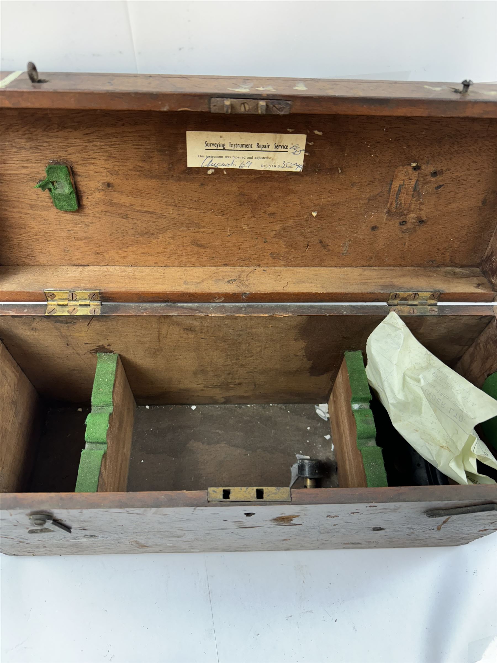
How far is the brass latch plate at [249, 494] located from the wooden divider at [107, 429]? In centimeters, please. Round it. 16 centimeters
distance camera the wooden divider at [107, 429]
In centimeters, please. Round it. 62 centimeters
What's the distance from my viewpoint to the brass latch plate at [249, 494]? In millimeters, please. 526 millimeters
